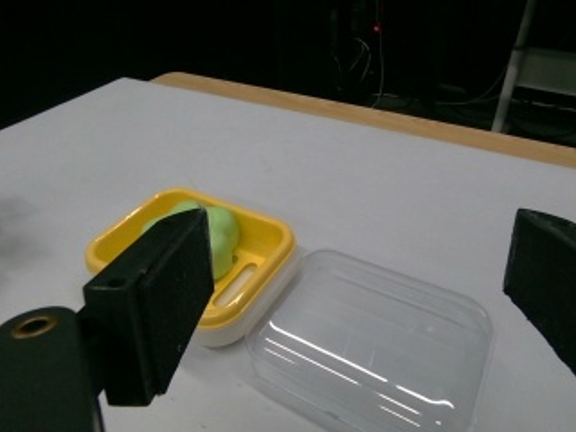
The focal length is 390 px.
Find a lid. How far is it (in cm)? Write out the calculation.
Position in the image: (369, 346)
Edge pixels: (266, 317), (478, 389)
Size in pixels = sqrt((478 - 266)**2 + (389 - 317)**2) = 224 px
Actual size ~ 13.2 cm
Distance from the camera = focal length * actual size / size in pixels = 390 * 13.2 / 224 = 23.0 cm
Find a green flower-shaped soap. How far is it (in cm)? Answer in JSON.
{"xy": [224, 225], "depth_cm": 26.9}
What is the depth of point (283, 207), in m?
0.34
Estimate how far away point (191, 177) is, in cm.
38.9
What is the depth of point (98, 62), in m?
0.82
